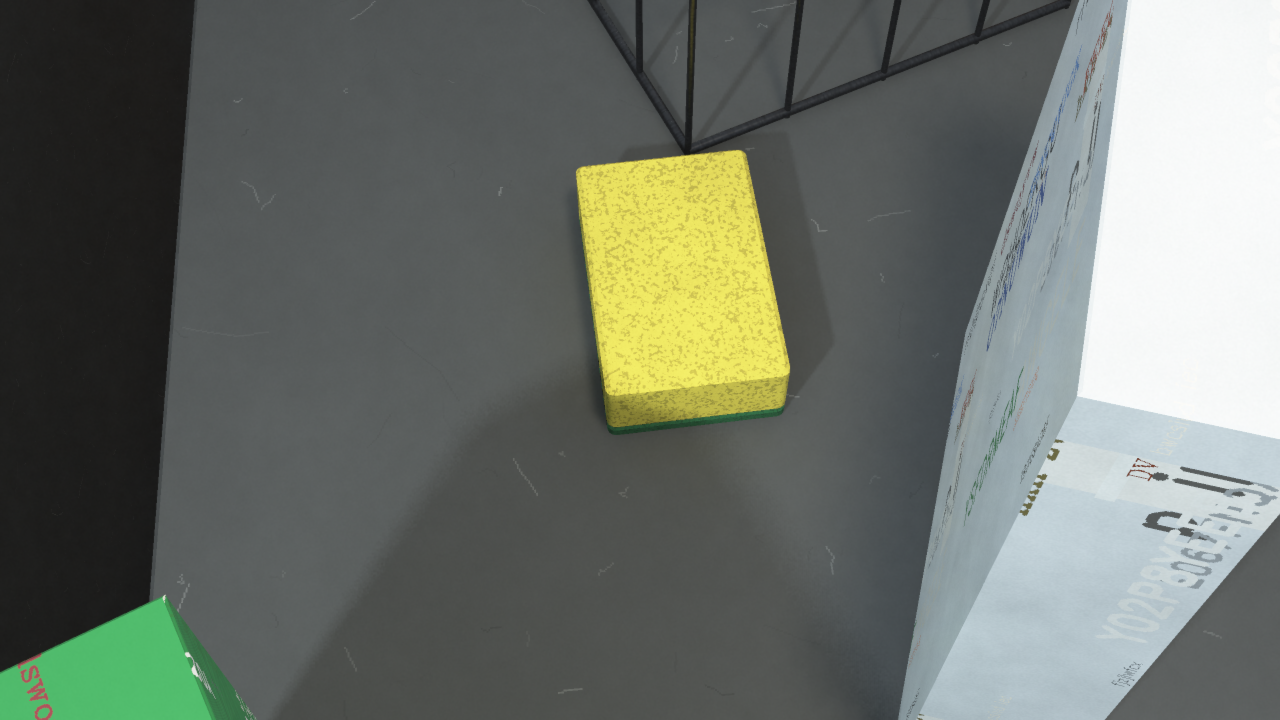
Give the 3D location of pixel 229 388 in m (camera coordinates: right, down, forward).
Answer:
(-0.172, 0.012, 0.644)

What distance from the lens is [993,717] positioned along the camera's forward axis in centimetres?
48.1

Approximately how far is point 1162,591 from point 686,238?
0.989 feet

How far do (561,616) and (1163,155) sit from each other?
0.324 m

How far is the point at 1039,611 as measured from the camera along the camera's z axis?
0.405 meters

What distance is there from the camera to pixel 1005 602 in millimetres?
406

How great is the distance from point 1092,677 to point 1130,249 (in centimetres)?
15.6

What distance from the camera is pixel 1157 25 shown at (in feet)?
1.185

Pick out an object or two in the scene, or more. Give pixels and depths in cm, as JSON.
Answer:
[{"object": "sponge", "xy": [680, 293], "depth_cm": 62.3}]

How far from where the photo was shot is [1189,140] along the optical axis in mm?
344

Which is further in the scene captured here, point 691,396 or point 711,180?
point 711,180

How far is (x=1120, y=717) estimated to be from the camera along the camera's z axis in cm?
57.1

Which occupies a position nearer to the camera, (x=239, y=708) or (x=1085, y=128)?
(x=1085, y=128)

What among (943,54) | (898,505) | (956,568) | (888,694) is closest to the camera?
(956,568)

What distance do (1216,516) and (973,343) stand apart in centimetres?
26.4

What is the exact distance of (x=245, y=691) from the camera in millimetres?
578

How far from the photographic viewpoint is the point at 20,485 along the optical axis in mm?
884

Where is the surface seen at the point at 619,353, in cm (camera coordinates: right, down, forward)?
(-0.8, -0.3, 60.9)
